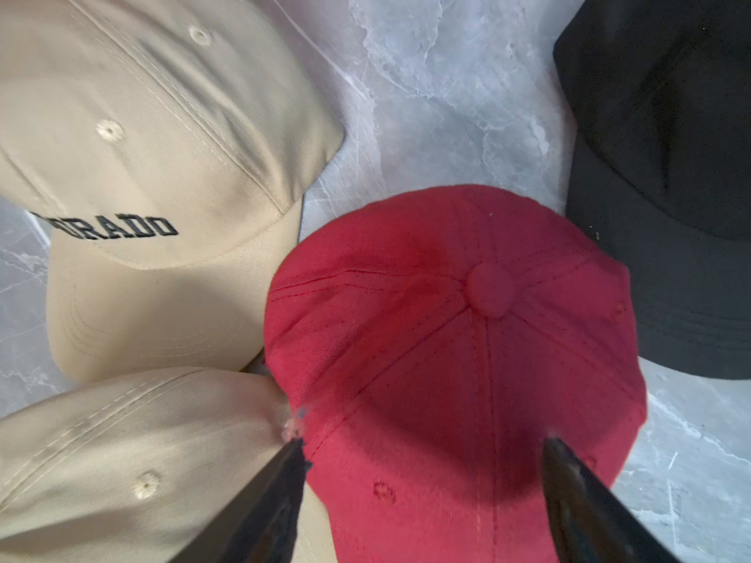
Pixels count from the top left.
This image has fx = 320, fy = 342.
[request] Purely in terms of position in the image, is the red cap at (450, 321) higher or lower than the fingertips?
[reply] Higher.
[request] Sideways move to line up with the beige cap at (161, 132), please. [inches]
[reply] 5.0 inches to the left.
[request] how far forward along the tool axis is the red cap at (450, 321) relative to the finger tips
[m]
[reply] About 0.022 meters.
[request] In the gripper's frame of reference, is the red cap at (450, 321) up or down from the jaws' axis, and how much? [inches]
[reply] 1.2 inches up.
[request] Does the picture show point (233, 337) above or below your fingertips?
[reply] Above.
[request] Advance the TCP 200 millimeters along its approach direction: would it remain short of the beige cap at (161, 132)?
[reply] No.
